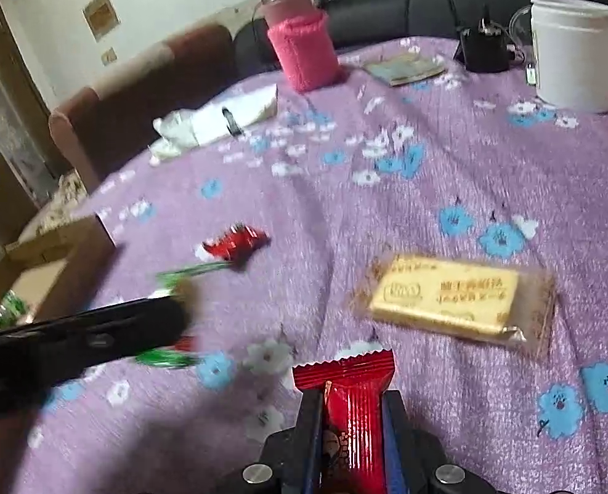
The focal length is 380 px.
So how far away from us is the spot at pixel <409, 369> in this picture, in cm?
14.4 centimetres.
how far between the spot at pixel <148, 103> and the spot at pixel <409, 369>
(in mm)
1555 millimetres.
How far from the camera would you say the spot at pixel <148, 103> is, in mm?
1381 millimetres.
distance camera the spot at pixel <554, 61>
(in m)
0.249 metres.
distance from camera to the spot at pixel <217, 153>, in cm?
42.1 centimetres.
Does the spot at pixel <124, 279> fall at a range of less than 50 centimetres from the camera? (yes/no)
Yes.
